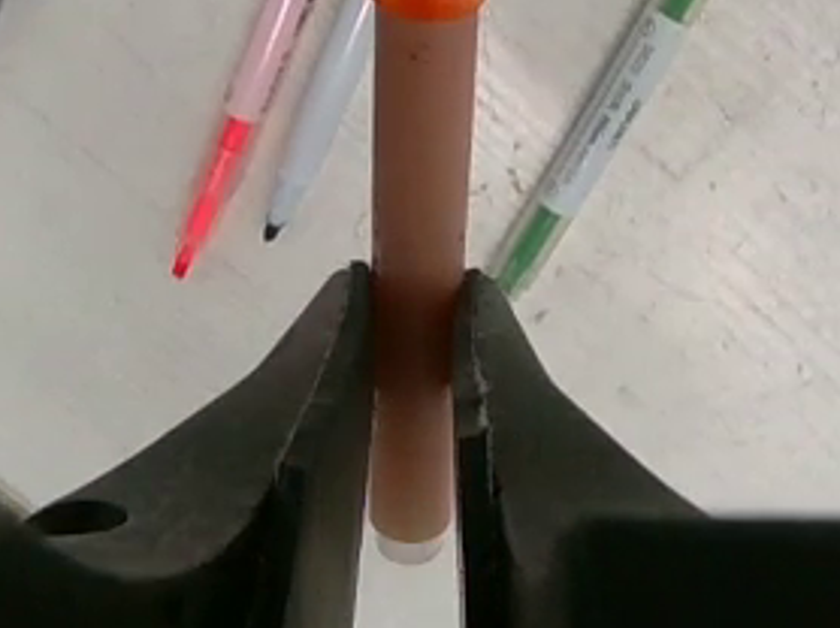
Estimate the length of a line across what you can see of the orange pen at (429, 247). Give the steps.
Actual size ≈ 1.0 cm
Edge pixels: (371, 246), (462, 248)
Size in pixels = sqrt((462 - 371)^2 + (248 - 246)^2) = 91 px
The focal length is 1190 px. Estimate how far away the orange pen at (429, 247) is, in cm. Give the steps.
Distance from the camera = focal length * actual size / size in pixels = 1190 * 1.0 / 91 = 13.1 cm
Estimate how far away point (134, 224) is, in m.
0.276
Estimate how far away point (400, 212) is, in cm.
13.0
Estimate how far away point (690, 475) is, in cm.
28.3
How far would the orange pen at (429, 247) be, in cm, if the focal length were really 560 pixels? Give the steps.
Distance from the camera = focal length * actual size / size in pixels = 560 * 1.0 / 91 = 6.2 cm
